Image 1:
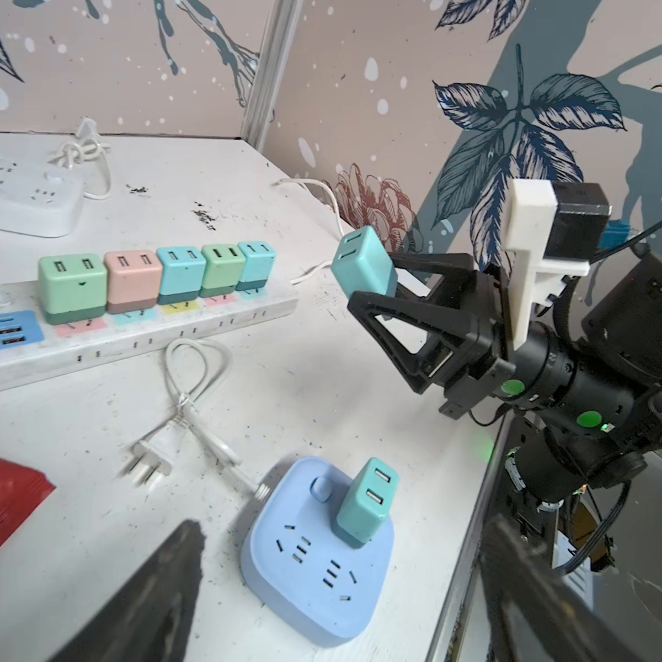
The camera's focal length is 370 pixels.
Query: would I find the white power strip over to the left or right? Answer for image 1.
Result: Left
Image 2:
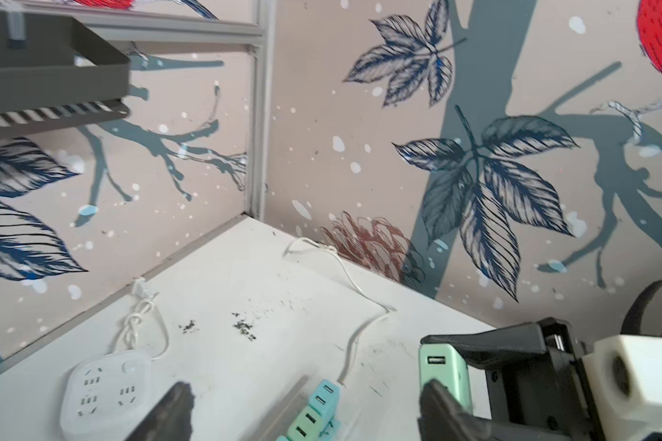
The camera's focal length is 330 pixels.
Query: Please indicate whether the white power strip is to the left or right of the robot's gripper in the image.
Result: Left
